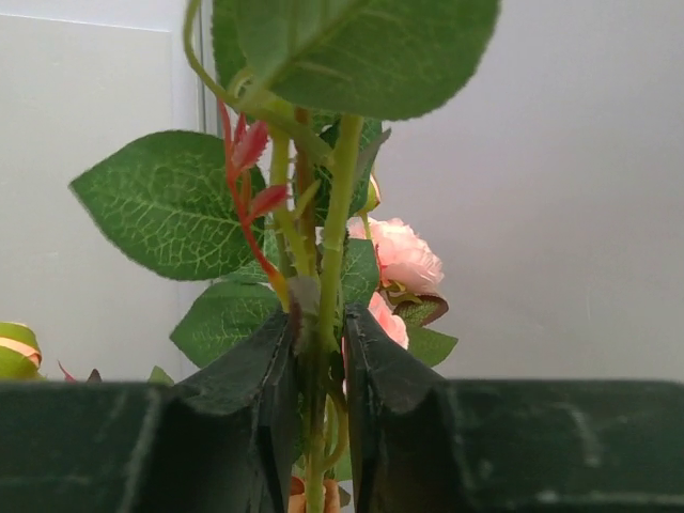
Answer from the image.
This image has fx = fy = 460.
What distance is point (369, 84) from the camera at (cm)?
roughly 8 cm

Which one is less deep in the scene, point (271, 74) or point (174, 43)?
point (271, 74)

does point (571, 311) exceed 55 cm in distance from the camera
no

